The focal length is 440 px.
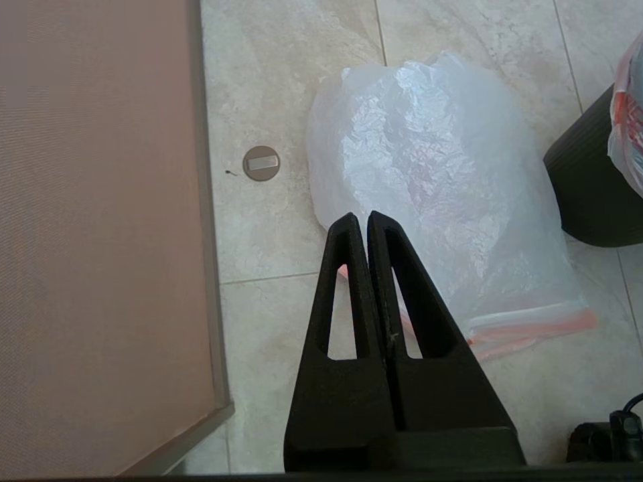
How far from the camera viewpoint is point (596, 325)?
0.639m

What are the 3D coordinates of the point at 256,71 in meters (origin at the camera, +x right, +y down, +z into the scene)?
(-0.110, -0.285, 0.742)

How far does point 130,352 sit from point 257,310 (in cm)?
27.6

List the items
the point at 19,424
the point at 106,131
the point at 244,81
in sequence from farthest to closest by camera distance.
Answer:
1. the point at 244,81
2. the point at 106,131
3. the point at 19,424

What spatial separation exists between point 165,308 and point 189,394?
108mm

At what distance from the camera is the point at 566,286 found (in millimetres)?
626

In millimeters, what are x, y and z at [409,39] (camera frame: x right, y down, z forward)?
(151, -349, 764)

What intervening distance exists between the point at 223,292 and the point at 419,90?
392 millimetres

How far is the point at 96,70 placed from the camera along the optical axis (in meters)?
0.378

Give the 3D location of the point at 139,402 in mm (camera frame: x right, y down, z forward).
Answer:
(-160, 141, 381)

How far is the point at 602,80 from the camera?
0.749m

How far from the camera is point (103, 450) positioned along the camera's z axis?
32.6cm

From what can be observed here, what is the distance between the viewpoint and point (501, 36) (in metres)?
0.770

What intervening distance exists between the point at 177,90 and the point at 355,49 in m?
0.327

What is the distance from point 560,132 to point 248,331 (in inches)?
23.45

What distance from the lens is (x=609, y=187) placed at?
0.522 m

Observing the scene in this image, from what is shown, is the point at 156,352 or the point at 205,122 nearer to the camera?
the point at 156,352

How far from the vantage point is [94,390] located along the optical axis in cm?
32.3

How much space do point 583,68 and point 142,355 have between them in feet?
2.683

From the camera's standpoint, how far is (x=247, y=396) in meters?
0.618

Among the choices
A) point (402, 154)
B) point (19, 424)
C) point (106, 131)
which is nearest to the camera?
point (19, 424)

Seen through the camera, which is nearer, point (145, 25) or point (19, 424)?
point (19, 424)

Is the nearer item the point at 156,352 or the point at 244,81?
the point at 156,352
